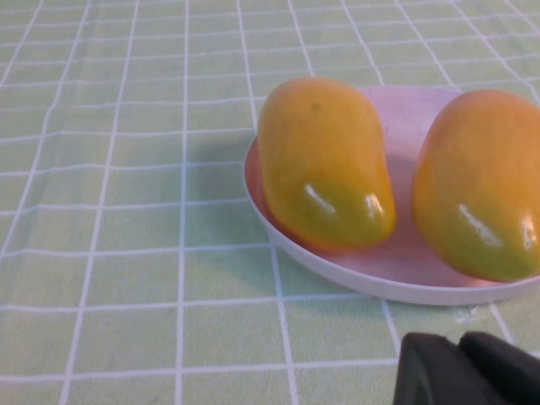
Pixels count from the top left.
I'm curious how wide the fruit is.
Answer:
2.4 inches
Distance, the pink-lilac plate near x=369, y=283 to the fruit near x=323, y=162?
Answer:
Close to 2.3 inches.
